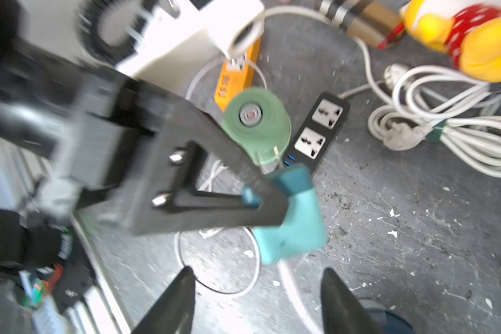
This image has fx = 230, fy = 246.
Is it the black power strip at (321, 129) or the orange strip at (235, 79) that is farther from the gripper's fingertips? orange strip
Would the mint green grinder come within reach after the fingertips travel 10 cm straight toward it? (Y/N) N
